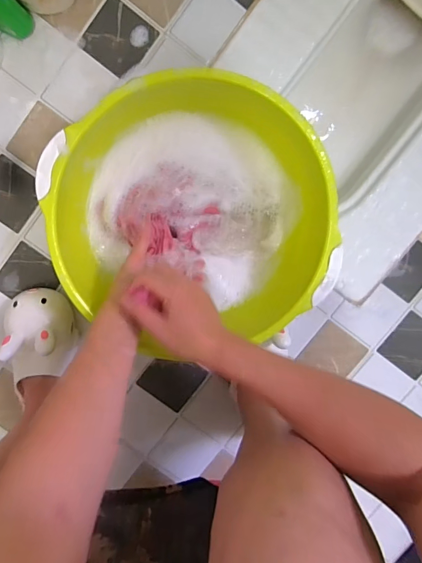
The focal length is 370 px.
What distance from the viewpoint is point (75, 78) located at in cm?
51.9

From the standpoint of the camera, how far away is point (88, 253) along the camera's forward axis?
522 millimetres

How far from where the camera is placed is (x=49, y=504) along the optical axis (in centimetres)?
30.8

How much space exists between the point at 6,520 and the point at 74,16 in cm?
61.3

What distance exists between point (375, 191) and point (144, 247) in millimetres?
407

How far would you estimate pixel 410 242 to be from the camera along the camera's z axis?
2.123 ft

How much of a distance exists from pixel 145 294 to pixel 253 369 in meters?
0.141

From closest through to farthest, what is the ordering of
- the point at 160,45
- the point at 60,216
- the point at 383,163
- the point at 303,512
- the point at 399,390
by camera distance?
the point at 303,512
the point at 60,216
the point at 160,45
the point at 383,163
the point at 399,390

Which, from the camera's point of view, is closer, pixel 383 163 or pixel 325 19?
pixel 325 19

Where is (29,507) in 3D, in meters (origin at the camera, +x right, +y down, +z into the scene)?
(-0.140, 0.168, 0.299)

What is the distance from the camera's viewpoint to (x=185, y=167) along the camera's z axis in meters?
0.530

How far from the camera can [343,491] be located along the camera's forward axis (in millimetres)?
328

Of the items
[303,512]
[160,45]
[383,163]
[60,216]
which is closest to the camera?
[303,512]

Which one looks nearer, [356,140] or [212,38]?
[212,38]

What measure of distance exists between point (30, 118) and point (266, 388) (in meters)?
0.515

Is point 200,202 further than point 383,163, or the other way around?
point 383,163

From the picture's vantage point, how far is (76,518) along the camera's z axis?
31.8cm

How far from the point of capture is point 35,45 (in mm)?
498

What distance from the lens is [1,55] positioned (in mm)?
497

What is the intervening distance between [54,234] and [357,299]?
0.504 m

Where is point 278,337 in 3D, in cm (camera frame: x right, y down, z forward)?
(10.0, 7.9, 58.7)

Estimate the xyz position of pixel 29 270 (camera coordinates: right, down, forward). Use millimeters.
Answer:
(-310, -21, 607)

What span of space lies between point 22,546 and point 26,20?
61.5 centimetres
